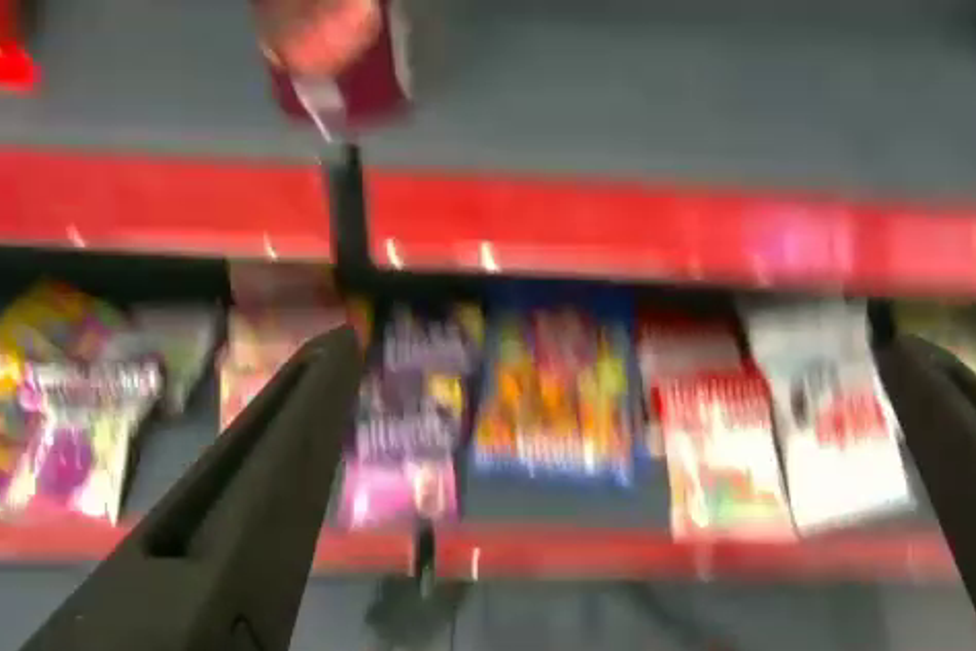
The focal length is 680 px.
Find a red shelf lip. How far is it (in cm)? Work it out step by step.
Position in the image: (198, 207)
Opposite edges: (123, 252), (127, 156)
Size in pixels = sqrt((127 - 123)^2 + (252 - 156)^2) = 96 px
True size: about 4.5 cm
Depth = focal length * true size / size in pixels = 680 * 4.5 / 96 = 31.9 cm
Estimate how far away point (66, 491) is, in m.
0.624
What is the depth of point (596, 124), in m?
0.332
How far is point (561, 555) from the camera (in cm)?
65.2
